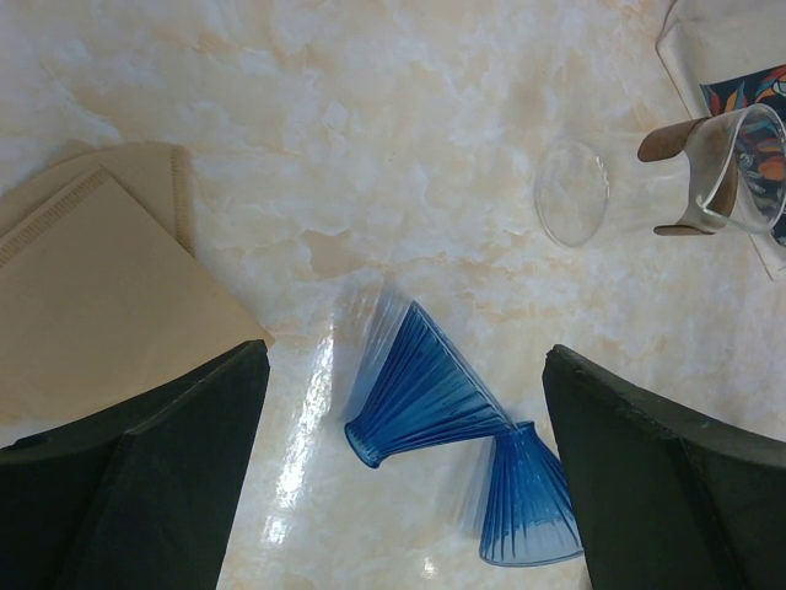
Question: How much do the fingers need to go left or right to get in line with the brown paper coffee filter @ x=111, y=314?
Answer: 13.9 centimeters to the left, approximately.

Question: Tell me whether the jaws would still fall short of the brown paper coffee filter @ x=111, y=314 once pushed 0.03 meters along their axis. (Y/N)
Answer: Y.

